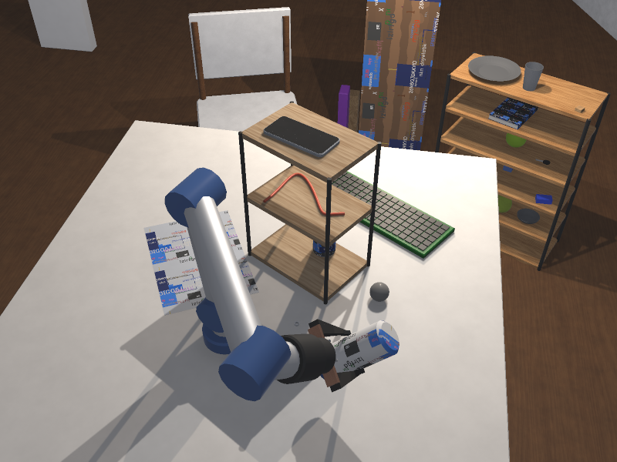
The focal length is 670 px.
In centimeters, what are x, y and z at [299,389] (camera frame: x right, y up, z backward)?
(-1.7, -30.7, -129.1)

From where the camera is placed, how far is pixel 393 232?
160.1 cm

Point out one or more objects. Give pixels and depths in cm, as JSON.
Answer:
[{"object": "phone", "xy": [301, 136], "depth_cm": 131.5}, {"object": "ball", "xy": [379, 292], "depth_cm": 143.1}, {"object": "keyboard", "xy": [397, 217], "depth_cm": 164.3}]

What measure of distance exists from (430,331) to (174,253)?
61.6 centimetres

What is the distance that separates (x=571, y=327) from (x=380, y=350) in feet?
5.700

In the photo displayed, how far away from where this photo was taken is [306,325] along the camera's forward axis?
1.410 metres

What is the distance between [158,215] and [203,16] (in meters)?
1.359

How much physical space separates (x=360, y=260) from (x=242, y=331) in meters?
0.617

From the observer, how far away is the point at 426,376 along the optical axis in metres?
1.313

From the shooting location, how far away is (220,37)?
280.8 centimetres

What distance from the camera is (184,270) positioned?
1.528 m

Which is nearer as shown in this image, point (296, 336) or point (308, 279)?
point (296, 336)

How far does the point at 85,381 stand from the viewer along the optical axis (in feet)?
4.273

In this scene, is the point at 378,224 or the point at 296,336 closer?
the point at 296,336

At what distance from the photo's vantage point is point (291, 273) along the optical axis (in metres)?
1.505

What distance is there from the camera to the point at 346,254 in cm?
155.2

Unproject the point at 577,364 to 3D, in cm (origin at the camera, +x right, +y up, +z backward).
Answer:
(99.6, -49.6, -247.3)

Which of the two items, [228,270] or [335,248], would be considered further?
[335,248]
